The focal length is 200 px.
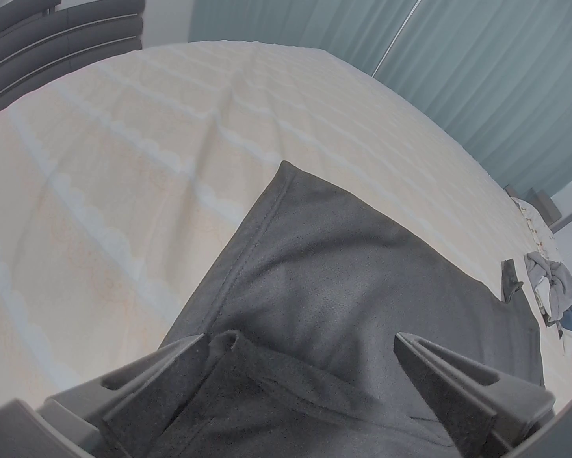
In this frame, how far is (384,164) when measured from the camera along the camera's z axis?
0.925 ft

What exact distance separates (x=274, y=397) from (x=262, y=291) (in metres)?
0.059

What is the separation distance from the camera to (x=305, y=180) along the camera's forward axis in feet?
0.590

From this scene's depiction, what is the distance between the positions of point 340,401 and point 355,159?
0.854ft

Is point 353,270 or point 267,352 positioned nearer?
point 267,352

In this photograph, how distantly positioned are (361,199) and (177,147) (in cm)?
17.9

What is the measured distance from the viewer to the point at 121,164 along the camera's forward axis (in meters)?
0.138

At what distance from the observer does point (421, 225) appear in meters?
0.227

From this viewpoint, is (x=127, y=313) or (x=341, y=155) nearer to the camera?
(x=127, y=313)

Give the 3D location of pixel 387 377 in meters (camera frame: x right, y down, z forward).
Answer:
(0.068, 0.100, 0.108)

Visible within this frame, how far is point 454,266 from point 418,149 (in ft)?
1.087

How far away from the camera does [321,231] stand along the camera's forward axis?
0.155 metres

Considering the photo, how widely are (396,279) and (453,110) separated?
1535 mm

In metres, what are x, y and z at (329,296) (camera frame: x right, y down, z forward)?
(0.028, 0.044, 0.128)

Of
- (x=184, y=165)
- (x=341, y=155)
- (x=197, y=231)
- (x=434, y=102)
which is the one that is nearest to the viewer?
(x=197, y=231)

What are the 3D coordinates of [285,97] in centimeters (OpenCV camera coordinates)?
(-0.4, -21.3, 30.0)

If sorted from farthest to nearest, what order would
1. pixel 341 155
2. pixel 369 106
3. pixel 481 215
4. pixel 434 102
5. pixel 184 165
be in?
pixel 434 102, pixel 369 106, pixel 481 215, pixel 341 155, pixel 184 165

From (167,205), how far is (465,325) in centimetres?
29.8

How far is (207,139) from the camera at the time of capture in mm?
183

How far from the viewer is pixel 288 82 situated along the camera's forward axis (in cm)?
36.0

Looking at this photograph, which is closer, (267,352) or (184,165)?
(267,352)

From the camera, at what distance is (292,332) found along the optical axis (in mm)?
108

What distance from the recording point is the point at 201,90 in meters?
0.240
